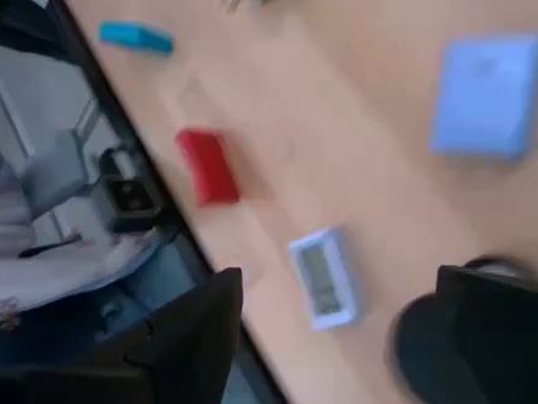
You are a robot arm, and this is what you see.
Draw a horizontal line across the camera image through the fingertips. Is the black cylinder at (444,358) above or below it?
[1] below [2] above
[1] below

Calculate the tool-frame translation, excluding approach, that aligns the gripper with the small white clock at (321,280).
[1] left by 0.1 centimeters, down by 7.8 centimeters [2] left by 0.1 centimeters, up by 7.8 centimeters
[1] left by 0.1 centimeters, down by 7.8 centimeters

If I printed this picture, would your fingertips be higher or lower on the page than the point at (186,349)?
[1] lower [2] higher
[2] higher

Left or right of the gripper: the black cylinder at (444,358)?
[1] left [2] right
[2] right

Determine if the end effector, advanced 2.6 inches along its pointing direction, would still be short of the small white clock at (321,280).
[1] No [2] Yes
[2] Yes

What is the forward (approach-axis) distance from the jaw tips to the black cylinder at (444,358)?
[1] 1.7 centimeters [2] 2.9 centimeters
[1] 1.7 centimeters

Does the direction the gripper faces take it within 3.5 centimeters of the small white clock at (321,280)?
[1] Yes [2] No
[2] No

